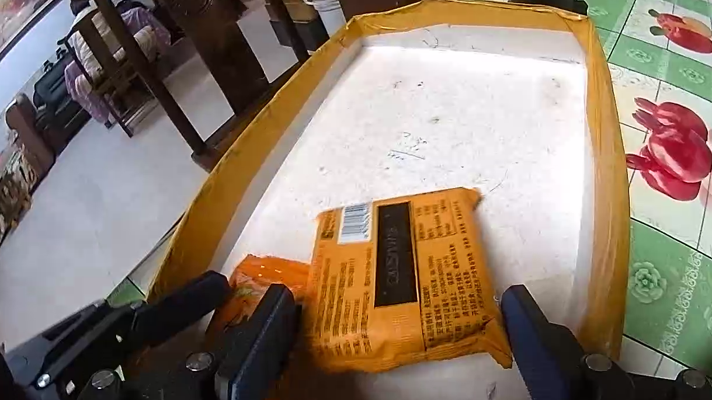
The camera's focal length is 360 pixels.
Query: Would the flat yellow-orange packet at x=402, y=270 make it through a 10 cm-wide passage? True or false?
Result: True
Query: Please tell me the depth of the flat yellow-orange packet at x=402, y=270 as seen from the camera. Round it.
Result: 13 cm
